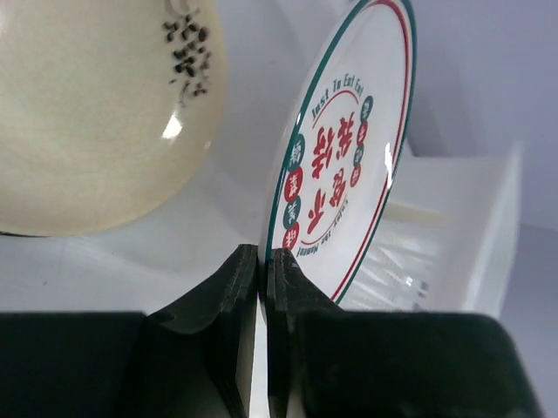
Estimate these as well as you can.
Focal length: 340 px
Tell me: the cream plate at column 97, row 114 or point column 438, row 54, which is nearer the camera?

The cream plate at column 97, row 114 is nearer the lens.

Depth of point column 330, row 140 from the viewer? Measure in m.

About 0.189 m.

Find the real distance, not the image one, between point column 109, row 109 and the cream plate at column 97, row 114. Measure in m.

Best guess: 0.007 m.

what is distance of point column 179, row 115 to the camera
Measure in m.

Looks like 0.190 m.

